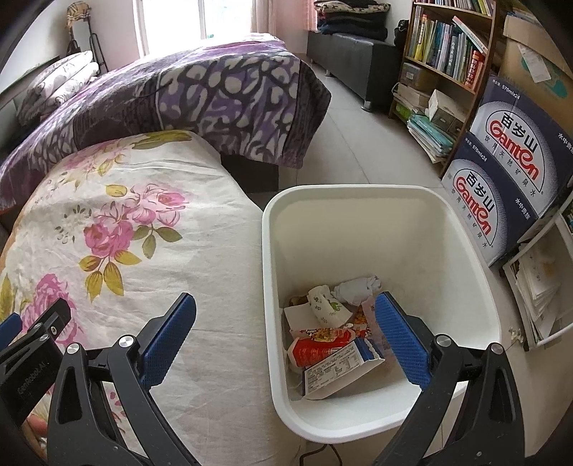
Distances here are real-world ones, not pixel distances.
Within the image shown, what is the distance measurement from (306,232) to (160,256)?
0.510ft

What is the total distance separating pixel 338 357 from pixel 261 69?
0.465 meters

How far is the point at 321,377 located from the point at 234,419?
5.92 inches

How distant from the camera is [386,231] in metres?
0.268

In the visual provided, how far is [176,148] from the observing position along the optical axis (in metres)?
0.283

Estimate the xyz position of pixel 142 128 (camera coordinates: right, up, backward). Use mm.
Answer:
(-286, 211, -333)

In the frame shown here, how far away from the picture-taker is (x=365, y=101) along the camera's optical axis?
0.902 metres

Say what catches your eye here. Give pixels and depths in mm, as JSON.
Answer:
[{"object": "tipped paper cup", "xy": [327, 307], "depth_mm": 326}, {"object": "red snack wrapper", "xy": [318, 346], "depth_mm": 274}, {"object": "flattened blue-and-white carton", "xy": [340, 371], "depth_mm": 212}, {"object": "smooth white plastic bin", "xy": [465, 251], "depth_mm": 182}, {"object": "crumpled white paper ball", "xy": [356, 287], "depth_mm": 359}]

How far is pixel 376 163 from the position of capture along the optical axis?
2.245ft

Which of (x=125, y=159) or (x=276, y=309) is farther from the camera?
(x=125, y=159)

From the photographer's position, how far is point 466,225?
0.536 m

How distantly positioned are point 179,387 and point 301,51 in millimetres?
2529

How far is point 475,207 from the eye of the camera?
0.491 meters

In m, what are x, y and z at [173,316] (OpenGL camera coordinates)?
(-0.050, -0.036, -0.084)

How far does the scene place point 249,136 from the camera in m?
0.361

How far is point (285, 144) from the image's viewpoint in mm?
394

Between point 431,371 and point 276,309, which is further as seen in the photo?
point 276,309

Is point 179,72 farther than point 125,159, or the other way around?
point 179,72
